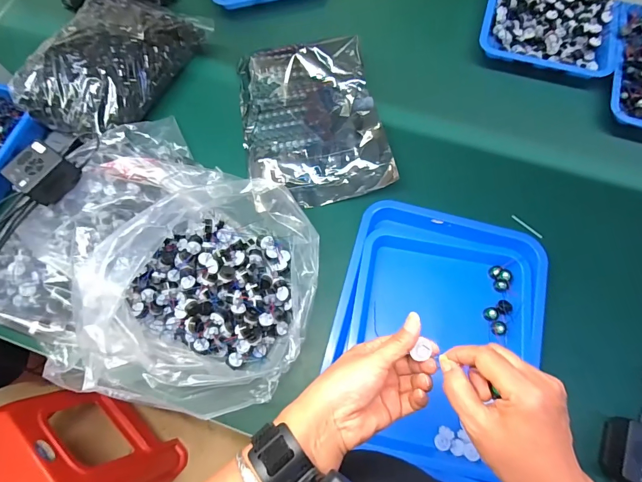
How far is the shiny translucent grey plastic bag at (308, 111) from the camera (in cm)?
69.2
